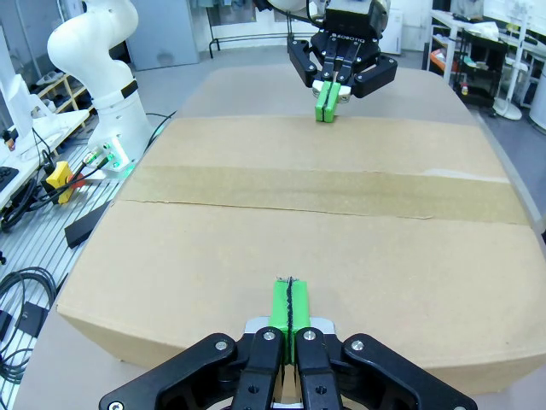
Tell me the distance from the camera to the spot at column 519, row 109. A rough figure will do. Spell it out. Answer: two hundred twenty-seven centimetres
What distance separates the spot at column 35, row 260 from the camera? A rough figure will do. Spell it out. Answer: fifty-three centimetres
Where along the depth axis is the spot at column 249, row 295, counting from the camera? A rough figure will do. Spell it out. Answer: seventeen centimetres
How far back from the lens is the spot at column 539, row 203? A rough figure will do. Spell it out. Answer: one hundred forty-five centimetres
